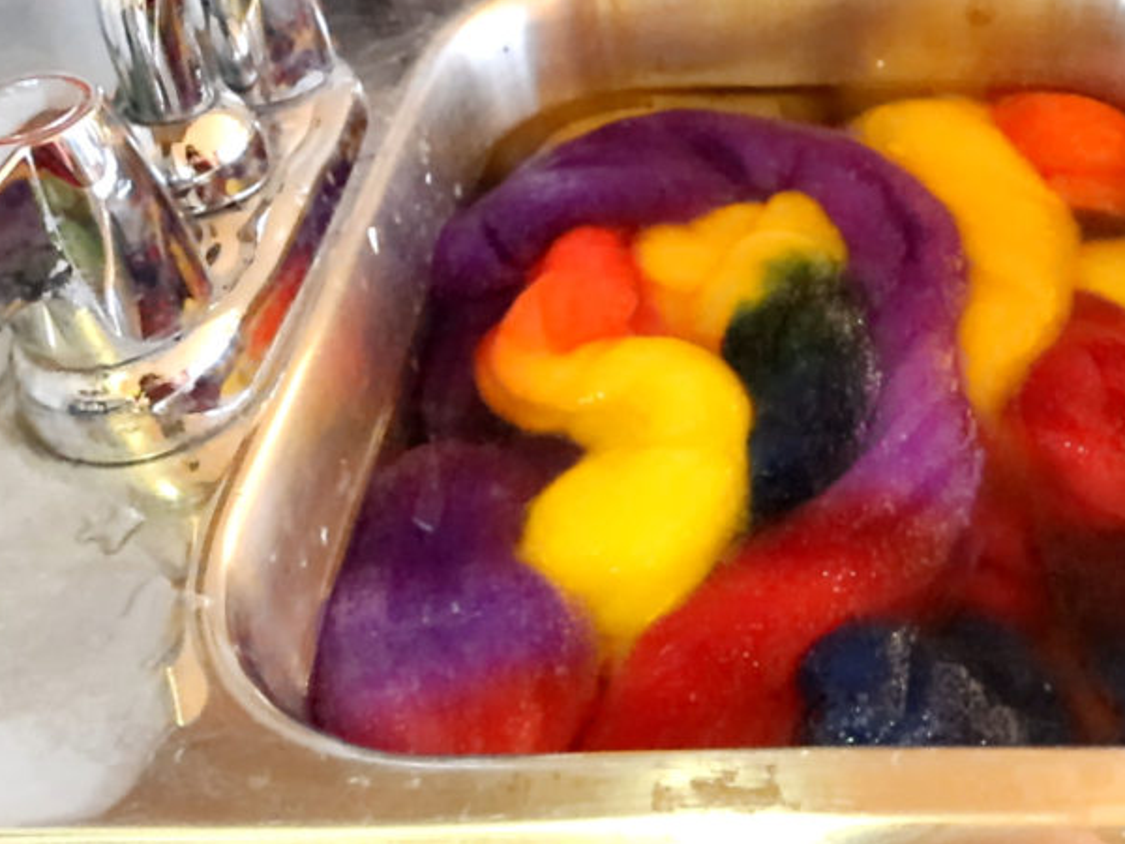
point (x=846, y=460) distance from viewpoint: 62.8 centimeters.
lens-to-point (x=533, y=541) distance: 59.5 centimeters.
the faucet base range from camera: 59.1 centimeters.
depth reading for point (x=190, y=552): 55.0 centimeters.
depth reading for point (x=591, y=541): 58.7 centimeters.
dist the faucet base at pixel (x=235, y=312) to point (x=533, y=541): 11.6 centimeters.
